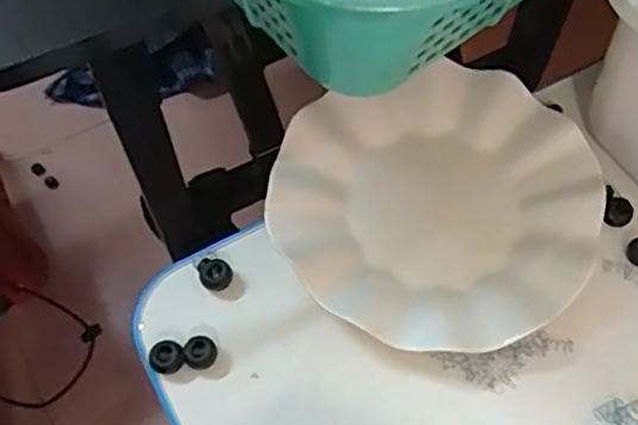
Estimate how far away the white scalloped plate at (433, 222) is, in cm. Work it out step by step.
Endpoints: (264, 205), (604, 205)
Physical size ≈ 19.5 cm
Size in the image = 604 − 264 = 340 px
Focal length ≈ 700 px
Distance = focal length × physical size ÷ size in the image = 700 × 19.5 ÷ 340 = 40.1 cm
